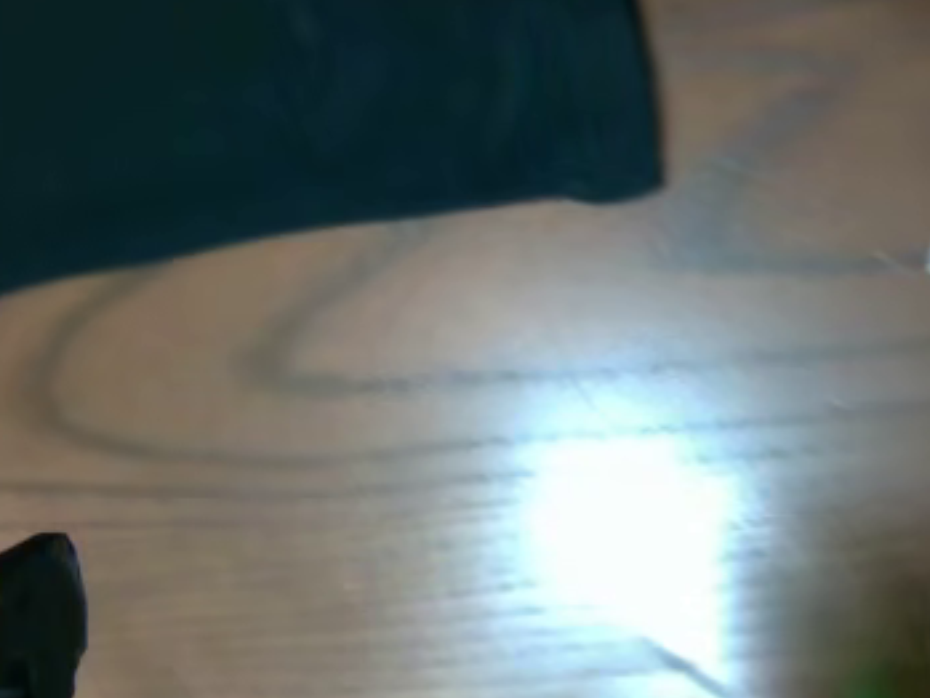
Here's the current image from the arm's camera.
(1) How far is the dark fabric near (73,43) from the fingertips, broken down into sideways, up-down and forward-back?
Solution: Left: 13.8 centimeters, then up: 3.0 centimeters, then forward: 20.7 centimeters
